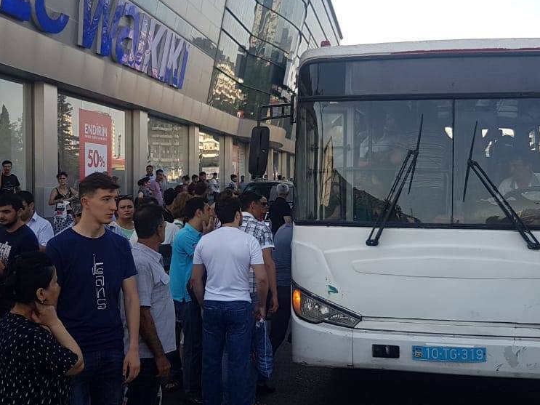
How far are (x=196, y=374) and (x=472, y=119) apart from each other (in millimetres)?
3107

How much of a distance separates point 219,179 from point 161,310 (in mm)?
31651

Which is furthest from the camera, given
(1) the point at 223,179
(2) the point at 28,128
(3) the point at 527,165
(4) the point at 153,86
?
(1) the point at 223,179

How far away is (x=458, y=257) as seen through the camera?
5.05 meters

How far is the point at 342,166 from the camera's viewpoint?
5426 mm

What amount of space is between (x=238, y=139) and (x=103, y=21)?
18919 millimetres

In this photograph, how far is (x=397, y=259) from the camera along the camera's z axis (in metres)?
5.16

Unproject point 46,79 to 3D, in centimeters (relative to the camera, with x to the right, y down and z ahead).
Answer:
(-548, -302, 1810)

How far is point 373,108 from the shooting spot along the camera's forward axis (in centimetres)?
537

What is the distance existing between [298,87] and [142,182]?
16.2m

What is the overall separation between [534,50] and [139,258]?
125 inches

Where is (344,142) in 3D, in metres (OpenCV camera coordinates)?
(0.57, -0.45, 5.42)

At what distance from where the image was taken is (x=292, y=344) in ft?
17.9

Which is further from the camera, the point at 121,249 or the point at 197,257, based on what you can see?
the point at 197,257

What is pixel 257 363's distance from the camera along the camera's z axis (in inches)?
231

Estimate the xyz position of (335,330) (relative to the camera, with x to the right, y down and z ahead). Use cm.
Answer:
(48, 93, 522)

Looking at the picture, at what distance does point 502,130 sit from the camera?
16.8ft

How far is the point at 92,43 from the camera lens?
64.1ft

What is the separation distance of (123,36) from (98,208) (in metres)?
18.7

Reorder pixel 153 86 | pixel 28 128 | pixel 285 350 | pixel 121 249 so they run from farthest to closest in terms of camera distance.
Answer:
1. pixel 153 86
2. pixel 28 128
3. pixel 285 350
4. pixel 121 249

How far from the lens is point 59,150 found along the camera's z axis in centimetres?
1944

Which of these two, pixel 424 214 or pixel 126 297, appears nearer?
pixel 126 297

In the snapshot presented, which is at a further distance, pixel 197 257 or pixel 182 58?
pixel 182 58
